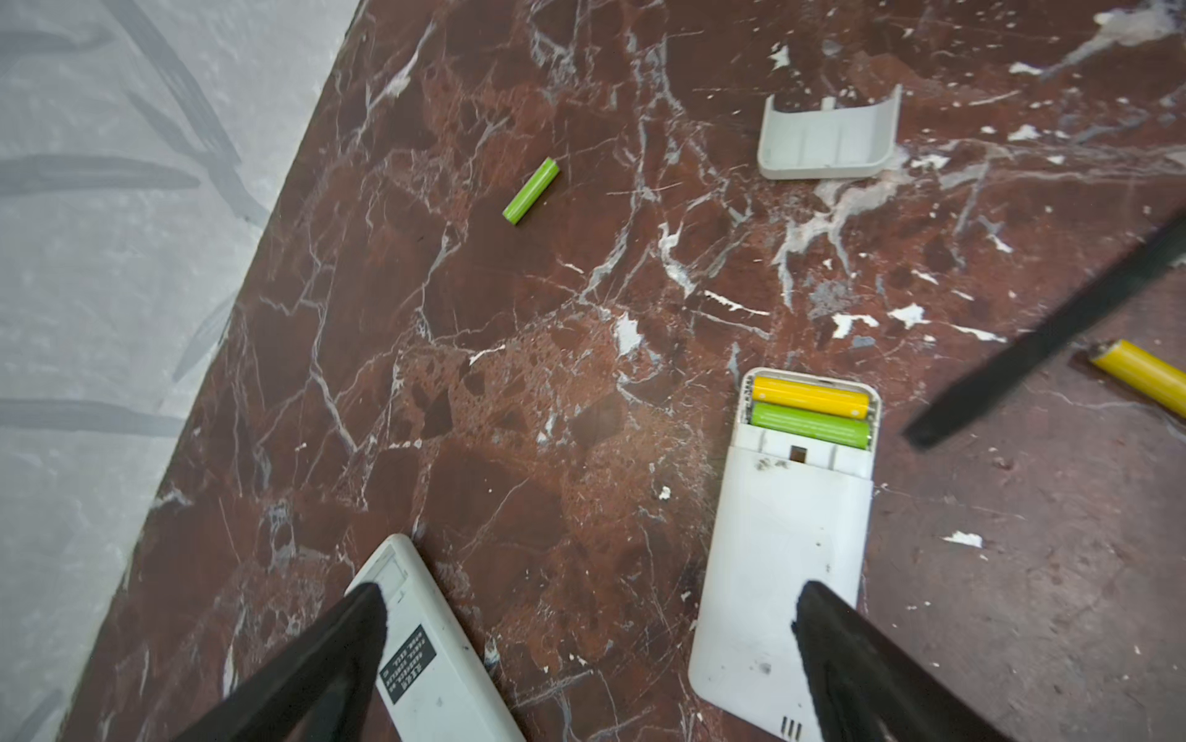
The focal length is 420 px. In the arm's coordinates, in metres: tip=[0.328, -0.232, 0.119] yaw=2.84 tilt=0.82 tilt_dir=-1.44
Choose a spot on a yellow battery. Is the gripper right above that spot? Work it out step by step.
Yellow battery: at (813, 397)
Spot straight below the gripper: (686, 548)
Gap right in the picture ≈ 0.058 m
Gap up in the picture ≈ 0.058 m
Picture right, in the arm's axes = (cos(yaw), sin(yaw)) = (cos(2.84), sin(2.84)) = (-0.955, 0.297)
Picture up, in the arm's axes = (-sin(yaw), cos(yaw)) = (-0.297, -0.955)
Move = gap right × picture right + gap up × picture up = 0.058 × (-0.955, 0.297) + 0.058 × (-0.297, -0.955) = (-0.073, -0.038) m
New position = tip + move = (0.328, -0.232) + (-0.073, -0.038) = (0.255, -0.270) m
Length of the move = √((-0.073)² + (-0.038)²) = 0.082 m
Lined up (within 0.02 m)? 0.082 ≥ 0.02, so no
